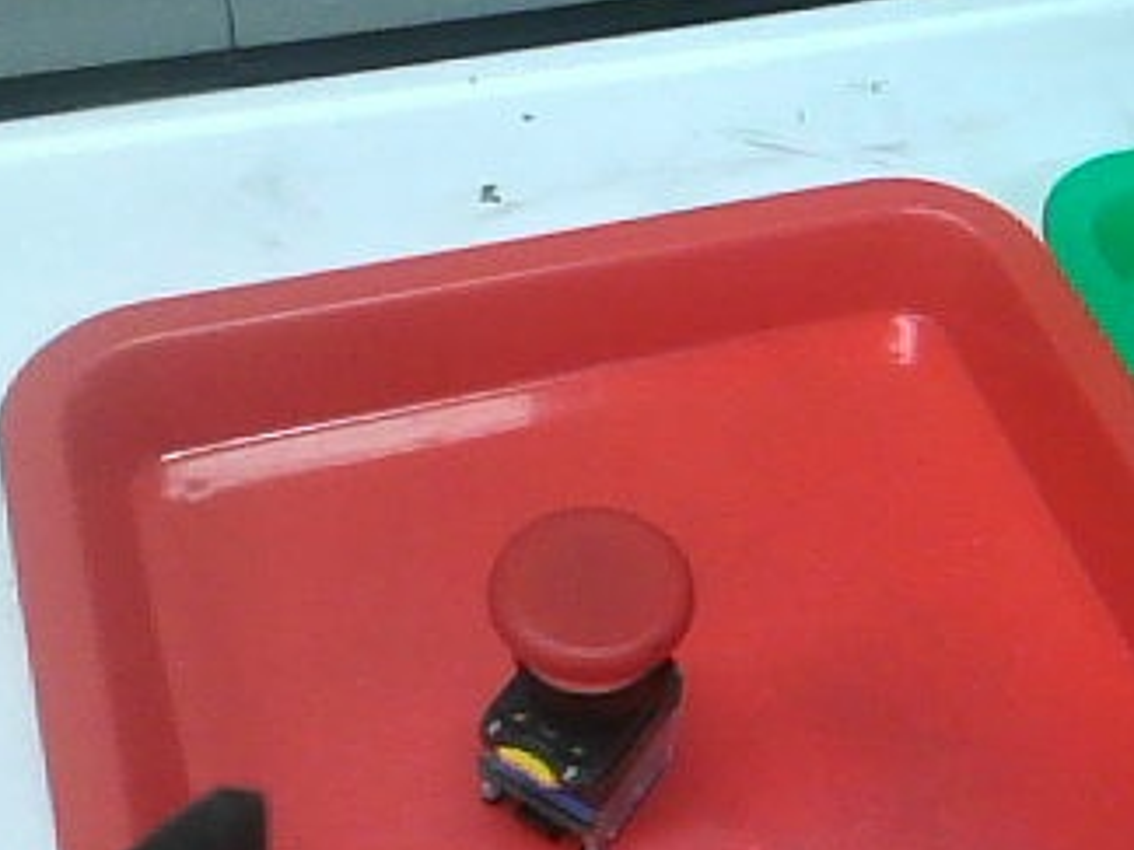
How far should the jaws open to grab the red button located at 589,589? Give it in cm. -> 3.6 cm
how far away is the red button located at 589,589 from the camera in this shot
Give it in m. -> Somewhere near 0.315 m.
